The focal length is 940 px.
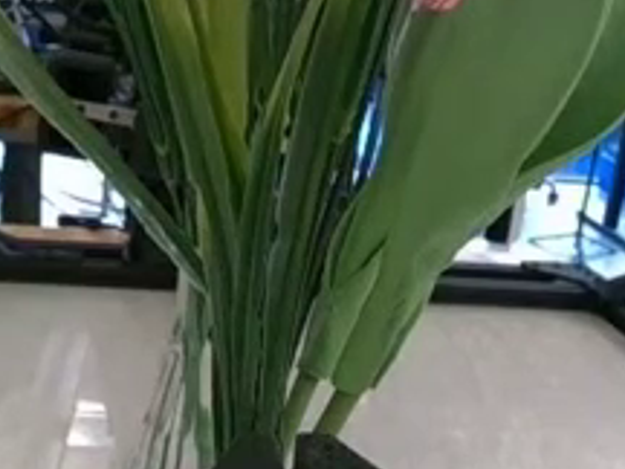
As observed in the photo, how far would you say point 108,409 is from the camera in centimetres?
54.5

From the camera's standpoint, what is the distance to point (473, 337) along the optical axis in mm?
728

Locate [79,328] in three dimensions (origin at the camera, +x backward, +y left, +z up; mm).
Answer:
(-671, 172, -69)

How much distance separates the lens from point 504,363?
0.68m

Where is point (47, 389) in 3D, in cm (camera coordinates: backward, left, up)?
(-56.3, 16.5, -9.6)

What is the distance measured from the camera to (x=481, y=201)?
135 mm

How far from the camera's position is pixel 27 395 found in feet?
1.82

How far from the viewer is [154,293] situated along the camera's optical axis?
758 mm

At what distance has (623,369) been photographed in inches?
27.45

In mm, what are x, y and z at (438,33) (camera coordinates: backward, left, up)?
(-130, -16, 26)

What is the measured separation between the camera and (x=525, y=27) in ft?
0.42

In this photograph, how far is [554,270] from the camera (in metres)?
0.86
